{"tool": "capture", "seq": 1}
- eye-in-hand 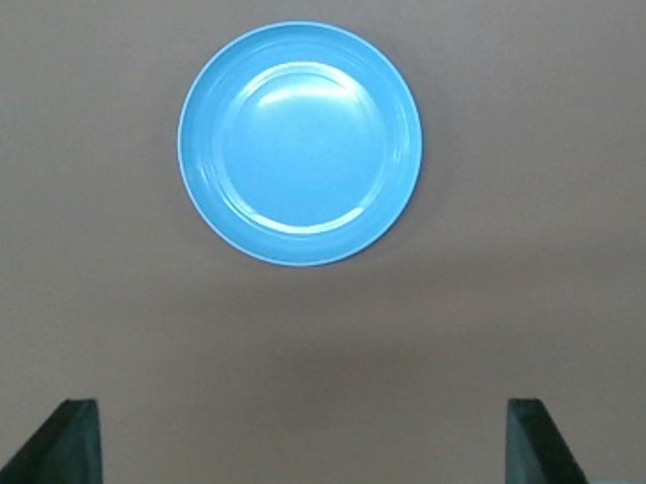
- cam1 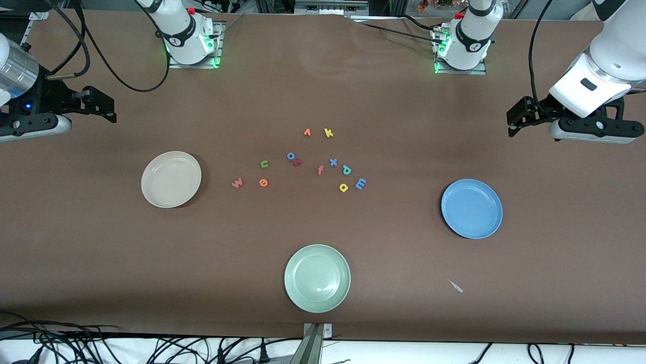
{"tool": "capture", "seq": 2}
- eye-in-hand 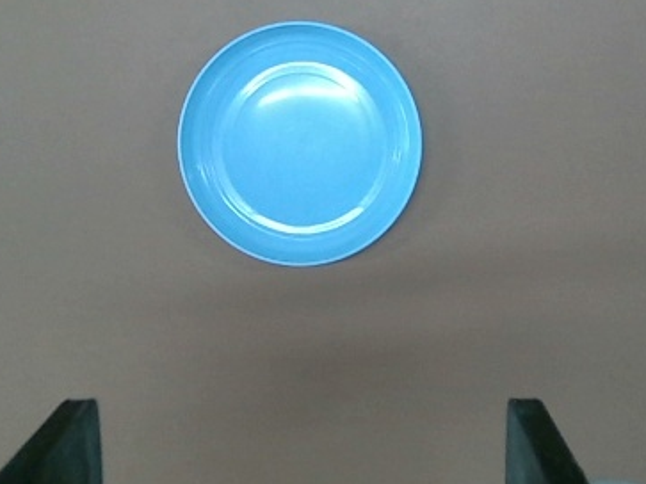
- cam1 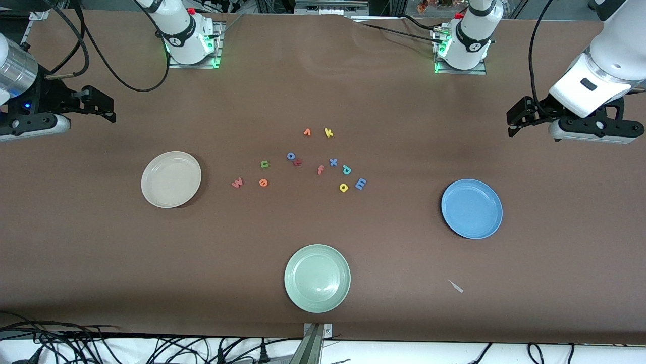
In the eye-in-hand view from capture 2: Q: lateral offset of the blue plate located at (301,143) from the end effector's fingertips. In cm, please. Left: 3.0 cm
